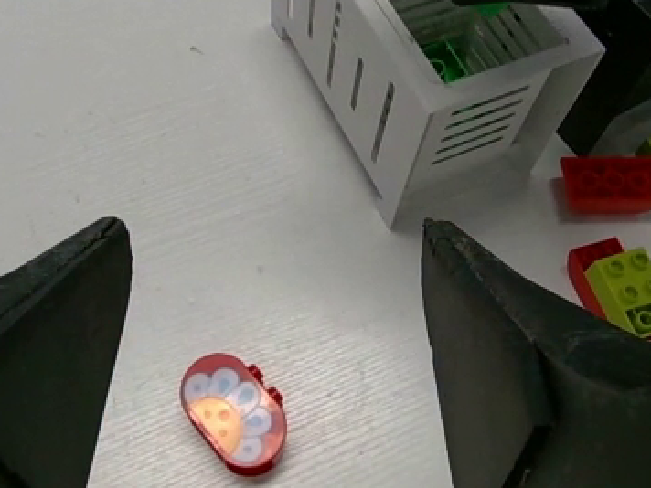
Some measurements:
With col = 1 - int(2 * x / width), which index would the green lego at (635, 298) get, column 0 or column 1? Column 0.
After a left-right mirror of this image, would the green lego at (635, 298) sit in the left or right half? Left.
